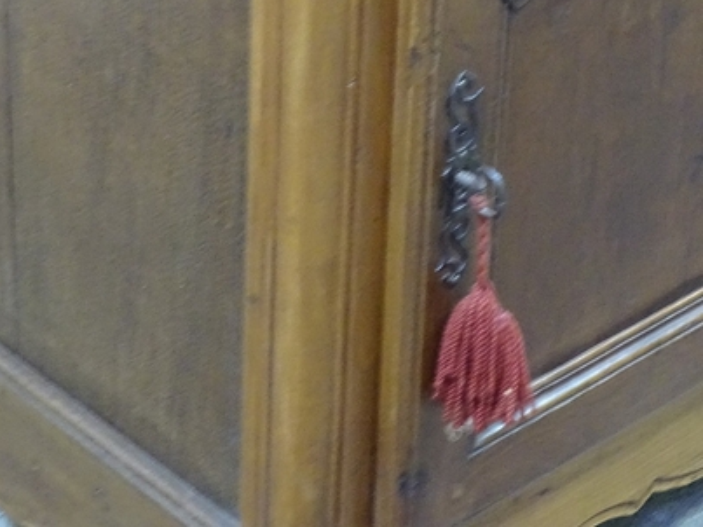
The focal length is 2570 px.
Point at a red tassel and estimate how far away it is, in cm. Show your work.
Pixel: (482, 351)
Edge pixels: (480, 194), (482, 430)
Apparent size = sqrt((482 - 480)^2 + (430 - 194)^2) = 236 px
Actual size: about 12.5 cm
Depth = focal length * actual size / apparent size = 2570 * 12.5 / 236 = 136.1 cm
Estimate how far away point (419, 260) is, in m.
1.339
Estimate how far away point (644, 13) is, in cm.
141.5
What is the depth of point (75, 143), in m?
1.455
